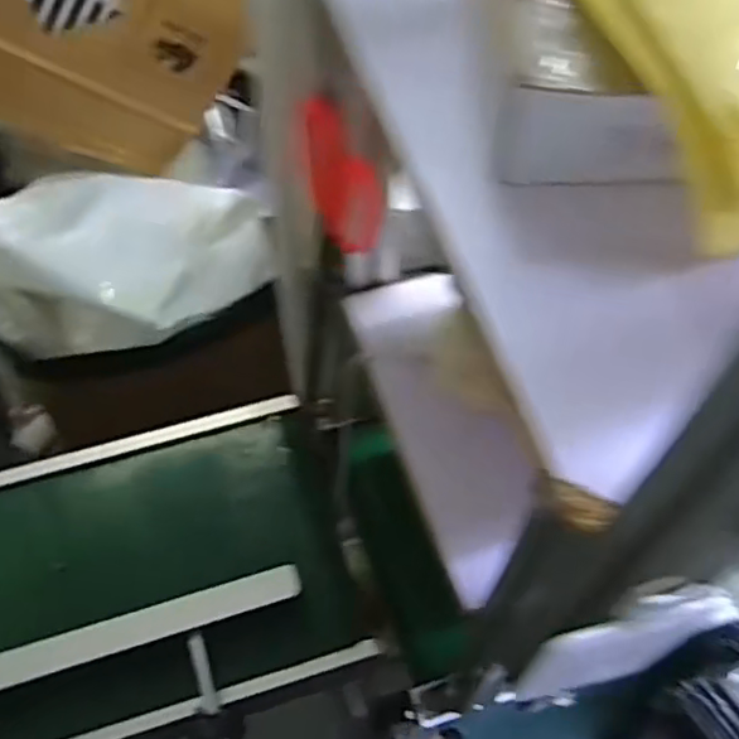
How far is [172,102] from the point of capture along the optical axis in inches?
45.44

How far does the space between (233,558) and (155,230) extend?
0.636m

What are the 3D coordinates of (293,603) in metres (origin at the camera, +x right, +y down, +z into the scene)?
(-0.071, 0.224, 0.696)

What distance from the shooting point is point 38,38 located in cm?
105.6

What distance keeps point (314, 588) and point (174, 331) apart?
50.0 centimetres

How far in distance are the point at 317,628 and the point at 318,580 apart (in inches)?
1.78

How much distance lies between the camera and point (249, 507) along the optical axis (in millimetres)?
737

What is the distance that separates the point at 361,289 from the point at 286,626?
31.3 centimetres

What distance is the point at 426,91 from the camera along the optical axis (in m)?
0.490

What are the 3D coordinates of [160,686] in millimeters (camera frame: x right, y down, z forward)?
(-217, 336, 768)

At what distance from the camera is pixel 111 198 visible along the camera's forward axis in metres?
1.214

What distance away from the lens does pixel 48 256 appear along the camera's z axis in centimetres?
118.4

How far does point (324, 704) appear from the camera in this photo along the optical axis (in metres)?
1.197

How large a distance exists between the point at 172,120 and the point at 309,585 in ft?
2.456

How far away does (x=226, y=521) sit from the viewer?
72.8 centimetres

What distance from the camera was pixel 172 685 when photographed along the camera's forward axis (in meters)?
0.767

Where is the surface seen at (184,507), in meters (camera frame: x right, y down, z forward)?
(-0.173, 0.138, 0.726)
